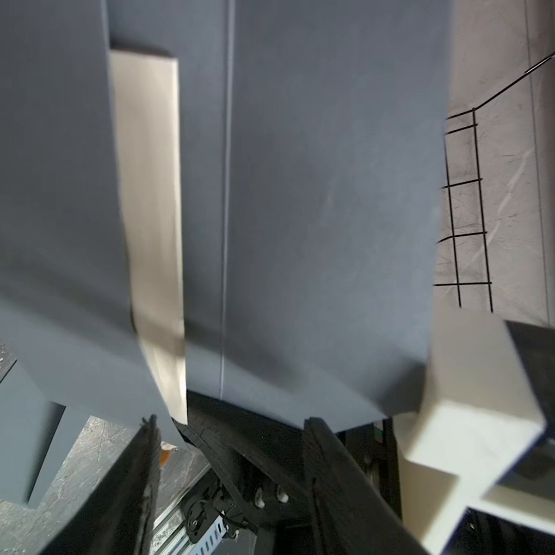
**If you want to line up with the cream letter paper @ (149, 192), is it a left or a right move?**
Left

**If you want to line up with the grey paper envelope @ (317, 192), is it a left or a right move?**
Right

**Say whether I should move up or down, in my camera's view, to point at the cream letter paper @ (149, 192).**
Up

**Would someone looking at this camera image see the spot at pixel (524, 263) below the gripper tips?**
No

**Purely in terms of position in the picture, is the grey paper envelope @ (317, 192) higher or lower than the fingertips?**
Higher

